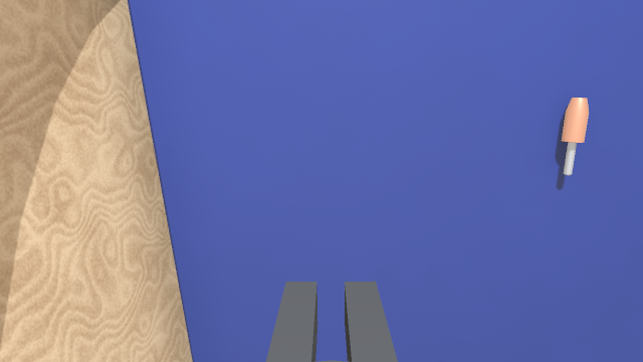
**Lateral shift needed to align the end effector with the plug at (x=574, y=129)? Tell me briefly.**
About 0.125 m to the right.

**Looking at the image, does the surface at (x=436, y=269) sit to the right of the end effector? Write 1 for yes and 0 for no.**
1

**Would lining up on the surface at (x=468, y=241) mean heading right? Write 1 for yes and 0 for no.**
1

